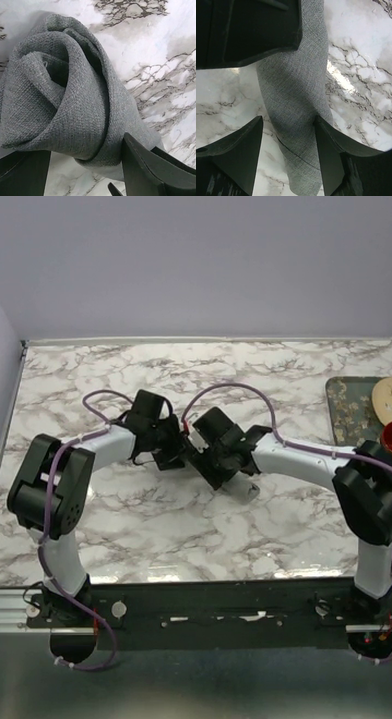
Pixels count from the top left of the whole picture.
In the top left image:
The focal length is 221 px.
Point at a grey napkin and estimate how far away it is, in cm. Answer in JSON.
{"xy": [59, 100], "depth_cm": 10.1}
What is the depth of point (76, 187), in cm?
21.6
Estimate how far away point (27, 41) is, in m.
0.101
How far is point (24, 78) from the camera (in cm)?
9.9
